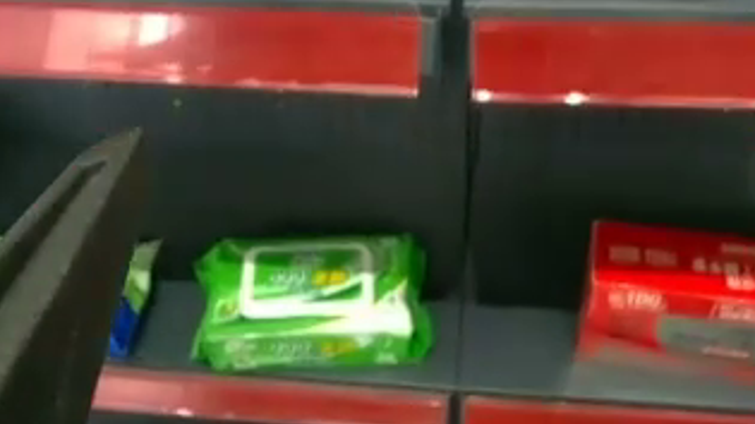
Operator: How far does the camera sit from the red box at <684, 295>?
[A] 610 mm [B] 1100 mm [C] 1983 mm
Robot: A
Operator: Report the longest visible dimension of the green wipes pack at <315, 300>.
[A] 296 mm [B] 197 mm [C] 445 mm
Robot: B
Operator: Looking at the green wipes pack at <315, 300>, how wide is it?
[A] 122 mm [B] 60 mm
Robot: A
